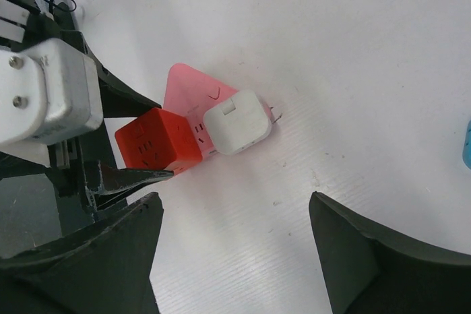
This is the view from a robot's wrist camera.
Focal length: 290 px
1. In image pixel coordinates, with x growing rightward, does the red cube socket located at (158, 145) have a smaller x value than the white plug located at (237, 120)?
yes
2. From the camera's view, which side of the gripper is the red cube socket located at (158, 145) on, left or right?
left
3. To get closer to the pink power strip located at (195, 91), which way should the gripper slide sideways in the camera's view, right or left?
left
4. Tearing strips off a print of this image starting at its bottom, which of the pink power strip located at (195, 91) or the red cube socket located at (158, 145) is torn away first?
the red cube socket
